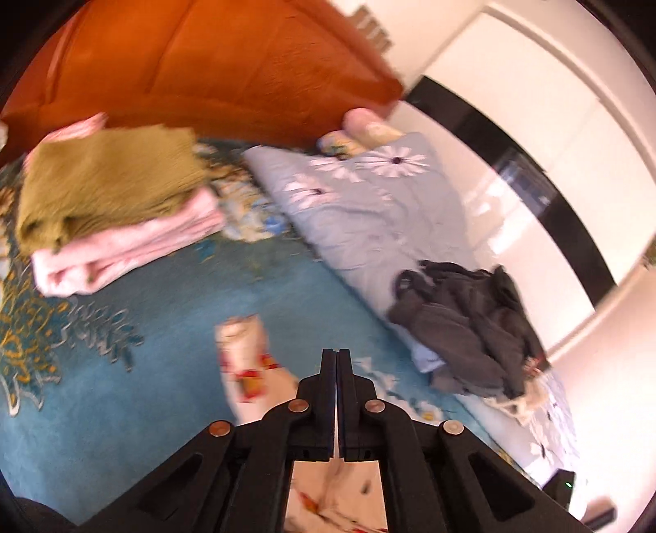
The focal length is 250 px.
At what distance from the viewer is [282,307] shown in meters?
0.36

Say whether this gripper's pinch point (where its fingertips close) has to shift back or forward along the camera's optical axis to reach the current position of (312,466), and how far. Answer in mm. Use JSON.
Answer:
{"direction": "forward", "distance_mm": 89}

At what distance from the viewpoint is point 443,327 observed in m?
0.41

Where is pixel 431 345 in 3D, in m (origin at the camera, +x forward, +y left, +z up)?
(0.393, -0.166, -0.095)

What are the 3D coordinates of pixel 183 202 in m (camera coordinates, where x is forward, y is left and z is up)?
(0.272, 0.192, 0.111)

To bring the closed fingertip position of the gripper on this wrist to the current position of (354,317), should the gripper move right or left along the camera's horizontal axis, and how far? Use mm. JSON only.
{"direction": "right", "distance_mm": 40}

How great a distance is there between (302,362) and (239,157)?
56.4cm

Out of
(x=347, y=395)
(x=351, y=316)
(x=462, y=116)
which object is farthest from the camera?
(x=462, y=116)

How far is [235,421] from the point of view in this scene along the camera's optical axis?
0.22m

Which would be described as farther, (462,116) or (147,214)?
(462,116)

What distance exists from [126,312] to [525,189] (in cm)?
186.0

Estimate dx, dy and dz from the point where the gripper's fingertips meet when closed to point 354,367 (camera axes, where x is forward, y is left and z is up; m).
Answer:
(0.238, -0.035, -0.084)

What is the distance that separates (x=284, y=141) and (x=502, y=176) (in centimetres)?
132.1

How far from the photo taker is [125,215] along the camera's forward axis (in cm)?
20.4

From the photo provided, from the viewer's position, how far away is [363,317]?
45.6 centimetres

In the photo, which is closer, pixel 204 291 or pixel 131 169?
pixel 131 169

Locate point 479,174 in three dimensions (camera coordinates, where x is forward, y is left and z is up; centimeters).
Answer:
(128.4, -94.1, 72.8)

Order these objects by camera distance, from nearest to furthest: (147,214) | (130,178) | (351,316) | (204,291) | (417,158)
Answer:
(130,178) → (147,214) → (204,291) → (351,316) → (417,158)

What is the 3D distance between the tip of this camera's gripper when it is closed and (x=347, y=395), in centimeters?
4.6

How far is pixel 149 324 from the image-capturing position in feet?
0.74

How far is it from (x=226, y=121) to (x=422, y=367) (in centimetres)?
83.3

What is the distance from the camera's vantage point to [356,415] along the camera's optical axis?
0.250ft

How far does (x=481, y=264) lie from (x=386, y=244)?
121.9 cm

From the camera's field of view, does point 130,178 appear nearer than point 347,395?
No

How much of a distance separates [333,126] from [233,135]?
50.4cm

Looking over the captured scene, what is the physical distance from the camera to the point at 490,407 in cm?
42.7

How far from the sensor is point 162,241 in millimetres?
278
